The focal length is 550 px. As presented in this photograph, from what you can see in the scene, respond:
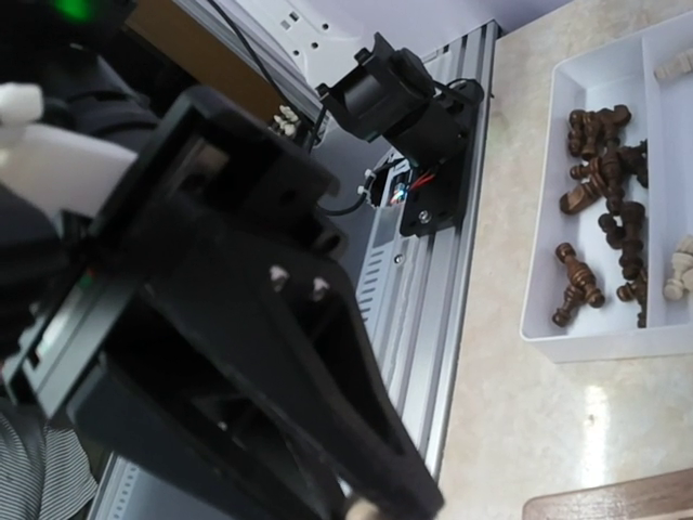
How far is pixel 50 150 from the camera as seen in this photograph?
10.7 centimetres

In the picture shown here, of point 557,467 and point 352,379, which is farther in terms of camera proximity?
point 557,467

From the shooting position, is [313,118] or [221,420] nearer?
[221,420]

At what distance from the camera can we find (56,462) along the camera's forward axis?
2.852 feet

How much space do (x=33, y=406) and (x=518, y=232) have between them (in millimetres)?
378

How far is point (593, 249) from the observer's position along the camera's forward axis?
364mm

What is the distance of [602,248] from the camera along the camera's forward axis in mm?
359

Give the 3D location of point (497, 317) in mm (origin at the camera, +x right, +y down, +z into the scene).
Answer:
(116, 43, 403)

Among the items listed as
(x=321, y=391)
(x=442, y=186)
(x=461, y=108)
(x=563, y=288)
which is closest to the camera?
(x=321, y=391)

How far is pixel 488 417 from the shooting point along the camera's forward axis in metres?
0.36

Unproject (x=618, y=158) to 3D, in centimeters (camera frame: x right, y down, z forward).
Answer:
(20.3, -7.4, 37.6)

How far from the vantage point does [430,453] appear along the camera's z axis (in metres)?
0.38

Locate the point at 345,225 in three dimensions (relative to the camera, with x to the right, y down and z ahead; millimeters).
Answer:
(5, -39, 631)

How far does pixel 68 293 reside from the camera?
131 millimetres

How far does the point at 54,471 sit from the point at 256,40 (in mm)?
784

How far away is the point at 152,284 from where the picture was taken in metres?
0.12

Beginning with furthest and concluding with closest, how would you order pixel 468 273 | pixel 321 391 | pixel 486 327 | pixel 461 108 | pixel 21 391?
pixel 461 108, pixel 468 273, pixel 486 327, pixel 21 391, pixel 321 391

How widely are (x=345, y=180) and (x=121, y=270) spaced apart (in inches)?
22.80

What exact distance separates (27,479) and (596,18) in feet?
3.47

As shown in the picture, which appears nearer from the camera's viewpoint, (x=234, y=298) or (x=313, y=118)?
(x=234, y=298)

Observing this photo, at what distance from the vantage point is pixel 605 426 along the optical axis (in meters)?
0.30

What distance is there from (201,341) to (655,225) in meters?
0.30

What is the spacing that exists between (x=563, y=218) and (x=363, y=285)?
21.7cm
